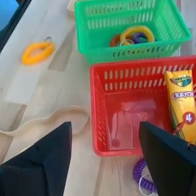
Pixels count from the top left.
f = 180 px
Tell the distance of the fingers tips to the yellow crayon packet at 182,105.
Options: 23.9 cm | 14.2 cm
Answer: 14.2 cm
